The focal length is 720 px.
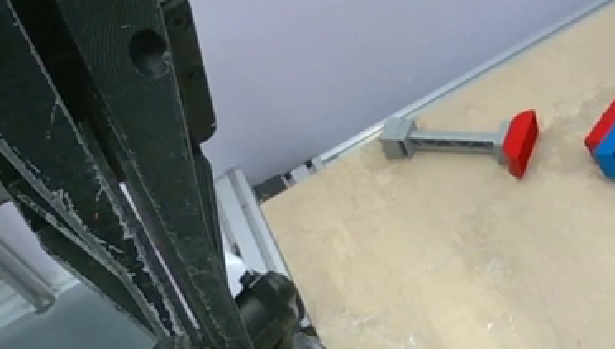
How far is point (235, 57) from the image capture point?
812 millimetres

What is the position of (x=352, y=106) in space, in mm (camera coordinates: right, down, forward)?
(53, -80, 898)

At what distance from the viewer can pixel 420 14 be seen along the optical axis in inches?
33.70

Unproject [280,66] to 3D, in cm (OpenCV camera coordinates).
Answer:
(-3.3, -11.9, 83.7)

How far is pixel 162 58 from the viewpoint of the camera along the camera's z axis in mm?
148

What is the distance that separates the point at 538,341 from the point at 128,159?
1.789 ft

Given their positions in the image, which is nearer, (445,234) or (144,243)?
(144,243)

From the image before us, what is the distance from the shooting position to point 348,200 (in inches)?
31.85

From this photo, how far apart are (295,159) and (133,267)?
76.8 centimetres

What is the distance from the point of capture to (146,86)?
146mm

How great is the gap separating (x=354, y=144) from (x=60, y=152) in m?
0.752

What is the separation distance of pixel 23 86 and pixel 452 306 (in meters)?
0.584

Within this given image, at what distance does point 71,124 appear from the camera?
0.142m

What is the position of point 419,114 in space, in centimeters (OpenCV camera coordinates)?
(12.7, -6.6, 86.1)

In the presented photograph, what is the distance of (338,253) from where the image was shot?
0.763 m

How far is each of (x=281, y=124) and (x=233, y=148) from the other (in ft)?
0.211

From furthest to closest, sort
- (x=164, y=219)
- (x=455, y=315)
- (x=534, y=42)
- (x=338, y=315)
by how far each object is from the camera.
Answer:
(x=534, y=42)
(x=338, y=315)
(x=455, y=315)
(x=164, y=219)

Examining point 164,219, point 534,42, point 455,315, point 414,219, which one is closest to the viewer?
point 164,219

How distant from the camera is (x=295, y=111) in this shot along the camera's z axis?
87.7 cm

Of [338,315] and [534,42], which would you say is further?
[534,42]

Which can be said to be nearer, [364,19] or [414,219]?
[414,219]

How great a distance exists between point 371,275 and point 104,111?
0.605m

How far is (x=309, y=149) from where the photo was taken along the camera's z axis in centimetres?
91.6
